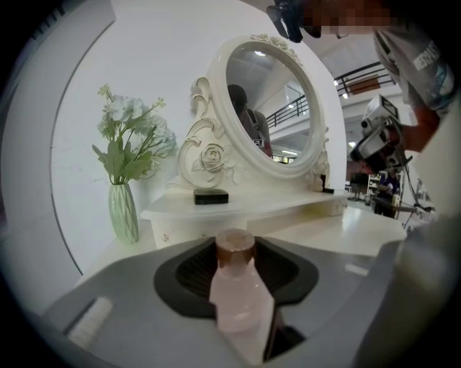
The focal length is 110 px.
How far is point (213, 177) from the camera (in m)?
0.263
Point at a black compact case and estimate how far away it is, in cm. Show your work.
Pixel: (211, 197)
Edges: (194, 196), (228, 196)
Size in the image = 228 − 194 = 34 px
True size ≈ 6.5 cm
Depth = focal length × true size ÷ size in the image = 110 × 6.5 ÷ 34 = 21.0 cm
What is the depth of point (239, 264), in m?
0.082
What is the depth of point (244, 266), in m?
0.083
